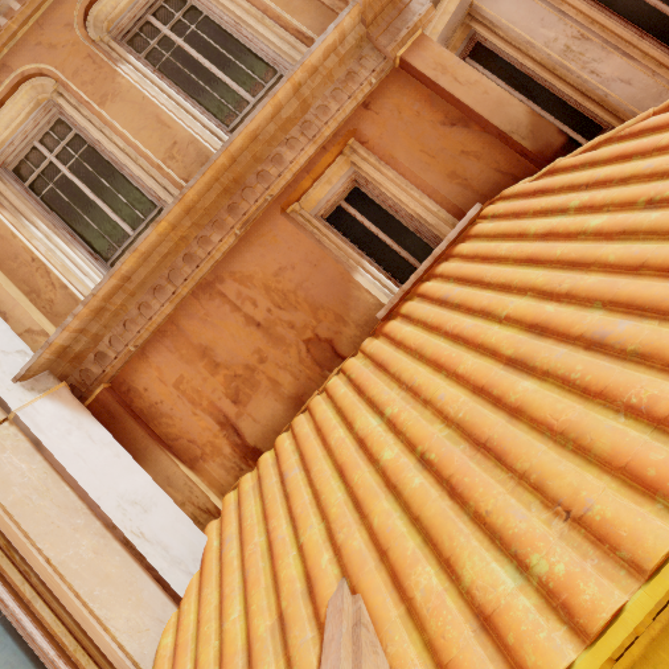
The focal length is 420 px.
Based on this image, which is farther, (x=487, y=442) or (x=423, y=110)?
(x=423, y=110)

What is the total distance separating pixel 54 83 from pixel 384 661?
254 inches

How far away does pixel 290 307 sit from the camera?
4558 millimetres

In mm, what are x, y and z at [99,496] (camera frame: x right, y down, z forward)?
(-2179, 1490, 3834)

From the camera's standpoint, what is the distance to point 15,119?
4.87 m

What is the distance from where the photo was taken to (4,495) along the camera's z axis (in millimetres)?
3533

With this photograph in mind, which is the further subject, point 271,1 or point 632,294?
point 271,1

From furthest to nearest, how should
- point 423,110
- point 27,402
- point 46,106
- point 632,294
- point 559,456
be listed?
point 46,106 > point 423,110 > point 27,402 > point 632,294 > point 559,456

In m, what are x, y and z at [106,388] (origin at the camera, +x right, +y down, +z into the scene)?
(-2.50, 0.58, 4.47)

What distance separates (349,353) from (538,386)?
226cm

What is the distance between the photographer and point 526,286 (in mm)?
3122

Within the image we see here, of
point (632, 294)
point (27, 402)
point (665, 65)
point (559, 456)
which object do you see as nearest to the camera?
point (559, 456)

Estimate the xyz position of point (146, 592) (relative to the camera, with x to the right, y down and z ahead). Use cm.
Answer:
(-165, 223, 368)

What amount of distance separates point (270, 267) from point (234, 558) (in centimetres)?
279

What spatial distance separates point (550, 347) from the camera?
2.59m

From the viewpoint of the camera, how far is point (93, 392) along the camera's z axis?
4.48 metres

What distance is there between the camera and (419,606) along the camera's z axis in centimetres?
210

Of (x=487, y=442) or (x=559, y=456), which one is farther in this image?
(x=487, y=442)

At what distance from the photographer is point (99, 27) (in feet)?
16.0

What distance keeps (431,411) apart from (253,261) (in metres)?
2.61

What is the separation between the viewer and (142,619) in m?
3.56

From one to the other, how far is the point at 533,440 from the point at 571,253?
4.75 feet

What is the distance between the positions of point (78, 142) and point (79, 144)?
0.14 ft
